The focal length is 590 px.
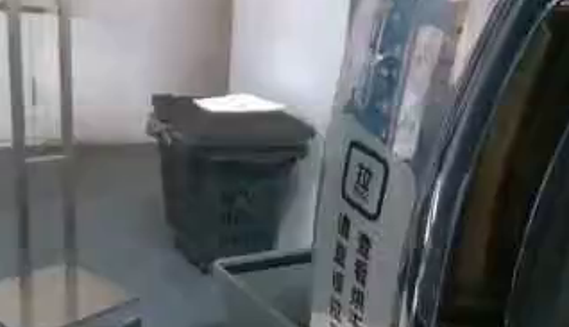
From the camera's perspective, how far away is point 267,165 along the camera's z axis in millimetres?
1601

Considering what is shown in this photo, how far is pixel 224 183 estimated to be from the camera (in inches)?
61.21

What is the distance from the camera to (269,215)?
1.670m

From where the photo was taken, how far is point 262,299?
0.977 metres

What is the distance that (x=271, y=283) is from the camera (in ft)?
3.466
